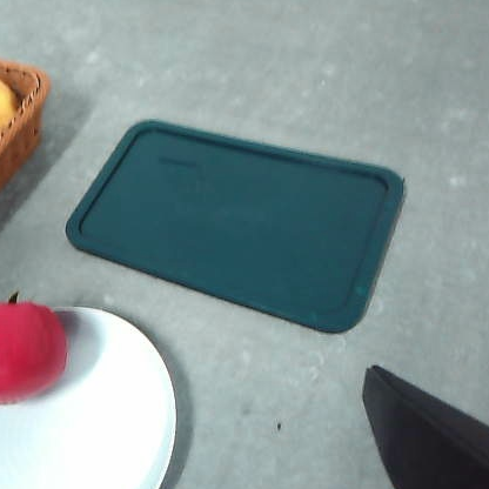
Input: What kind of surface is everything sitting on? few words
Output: A mottled gray surface
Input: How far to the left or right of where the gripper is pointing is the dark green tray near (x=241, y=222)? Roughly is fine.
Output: 63 millimeters to the right
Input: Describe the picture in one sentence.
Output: A dark teal rectangular tray lies on a gray surface, with a red fruit or vegetable on a white plate at lower left, part of a woven basket at the left edge, and a dark gripper part at lower right.
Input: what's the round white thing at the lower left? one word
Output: Plate
